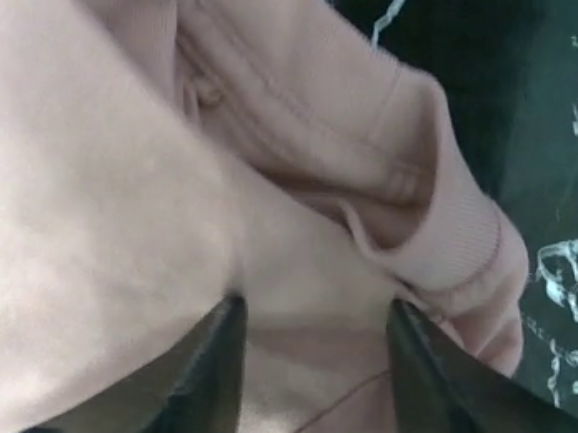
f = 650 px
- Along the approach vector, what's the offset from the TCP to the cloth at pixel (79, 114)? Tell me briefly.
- 0.008 m forward.
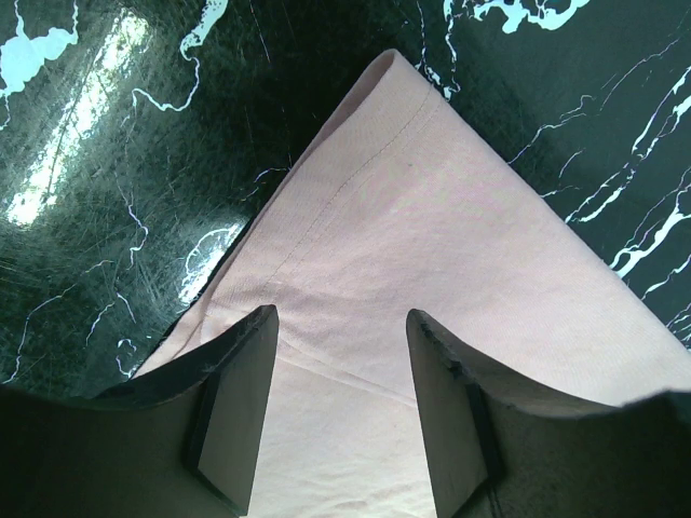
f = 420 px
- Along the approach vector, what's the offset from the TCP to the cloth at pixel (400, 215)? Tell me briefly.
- 0.056 m forward.
